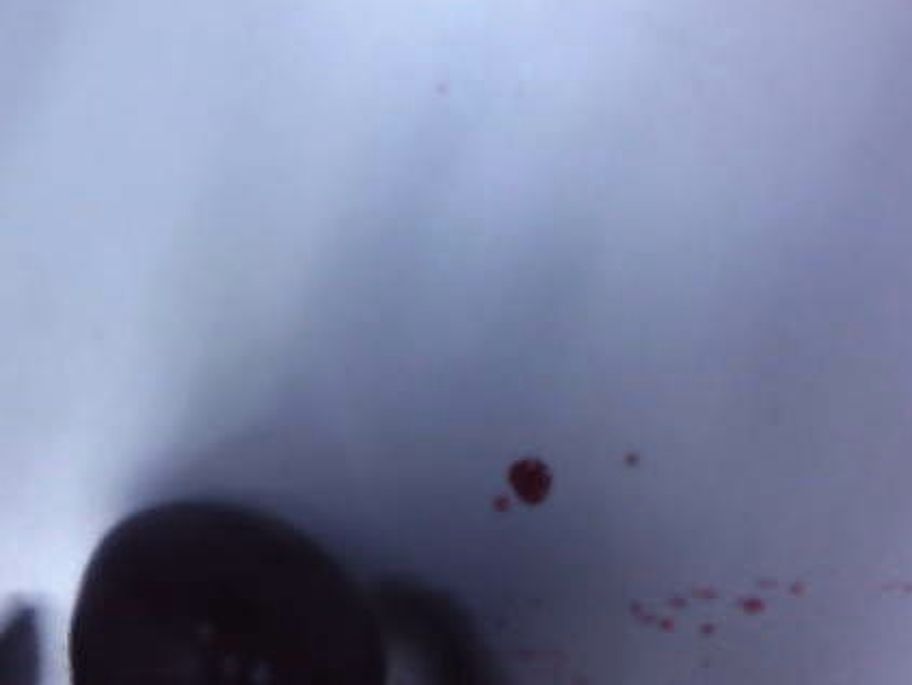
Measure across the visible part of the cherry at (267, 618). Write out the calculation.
True size ≈ 2.9 cm
Edge pixels: (74, 618), (377, 618)
Apparent size = 377 - 74 = 303 px
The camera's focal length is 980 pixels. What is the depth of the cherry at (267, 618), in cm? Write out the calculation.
Distance from the camera = focal length * true size / apparent size = 980 * 2.9 / 303 = 9.4 cm
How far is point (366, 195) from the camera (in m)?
0.11
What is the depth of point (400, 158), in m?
0.11
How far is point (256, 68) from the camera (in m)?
0.11
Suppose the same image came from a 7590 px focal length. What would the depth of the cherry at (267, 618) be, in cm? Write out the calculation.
Distance from the camera = focal length * true size / apparent size = 7590 * 2.9 / 303 = 72.6 cm
